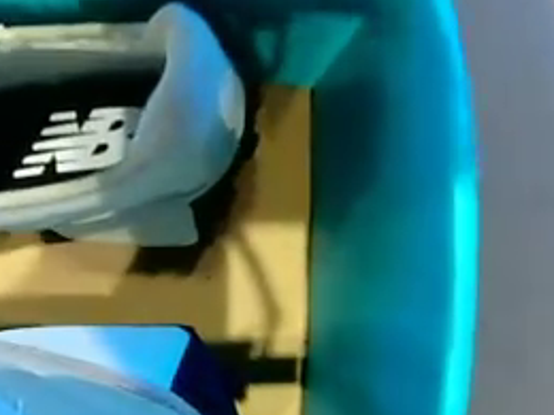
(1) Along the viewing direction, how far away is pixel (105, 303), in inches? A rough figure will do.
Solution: 9 inches
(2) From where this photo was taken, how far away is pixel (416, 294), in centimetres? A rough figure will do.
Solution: 13 centimetres
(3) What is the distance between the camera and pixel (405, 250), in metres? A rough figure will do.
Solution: 0.14 metres
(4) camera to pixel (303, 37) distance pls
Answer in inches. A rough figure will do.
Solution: 8 inches
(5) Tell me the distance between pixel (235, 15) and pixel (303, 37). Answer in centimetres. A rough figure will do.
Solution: 3 centimetres
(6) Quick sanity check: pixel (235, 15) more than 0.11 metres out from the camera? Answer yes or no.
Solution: yes
